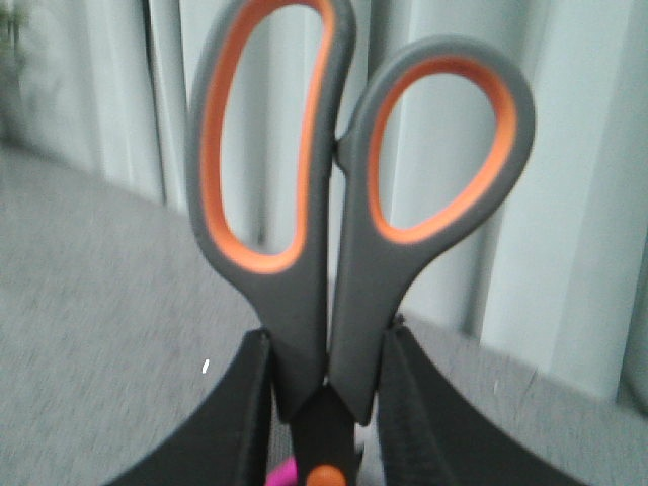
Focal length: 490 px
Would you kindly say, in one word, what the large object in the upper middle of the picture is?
Scissors
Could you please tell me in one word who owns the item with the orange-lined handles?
Unknown
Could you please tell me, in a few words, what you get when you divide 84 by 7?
It is 12.
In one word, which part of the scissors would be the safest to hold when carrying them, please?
Blades
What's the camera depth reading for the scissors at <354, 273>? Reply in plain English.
Roughly 11.2 centimeters from the viewpoint.
